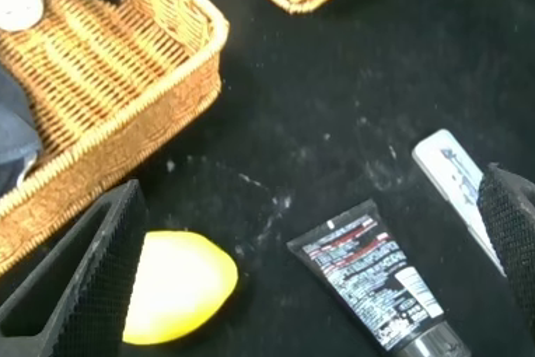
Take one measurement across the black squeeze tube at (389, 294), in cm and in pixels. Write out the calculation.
Physical span ≈ 5.2 cm
Edge pixels: (354, 317), (419, 276)
Span in pixels = √((419 − 354)² + (317 − 276)²) = 77 px
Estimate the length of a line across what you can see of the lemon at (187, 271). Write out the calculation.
Physical span ≈ 6.2 cm
Edge pixels: (172, 340), (196, 234)
Span in pixels = √((196 − 172)² + (340 − 234)²) = 109 px
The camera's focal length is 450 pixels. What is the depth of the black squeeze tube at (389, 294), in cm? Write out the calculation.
Distance from the camera = focal length × physical span ÷ span in pixels = 450 × 5.2 ÷ 77 = 30.4 cm
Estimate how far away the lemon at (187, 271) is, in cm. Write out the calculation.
Distance from the camera = focal length × physical span ÷ span in pixels = 450 × 6.2 ÷ 109 = 25.6 cm
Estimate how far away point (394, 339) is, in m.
0.281
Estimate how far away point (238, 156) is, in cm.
34.8
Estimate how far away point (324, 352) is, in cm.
30.7
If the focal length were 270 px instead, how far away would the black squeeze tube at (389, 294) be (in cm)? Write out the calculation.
Distance from the camera = focal length × physical span ÷ span in pixels = 270 × 5.2 ÷ 77 = 18.2 cm
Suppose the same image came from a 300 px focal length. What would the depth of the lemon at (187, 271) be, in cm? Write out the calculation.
Distance from the camera = focal length × physical span ÷ span in pixels = 300 × 6.2 ÷ 109 = 17.1 cm
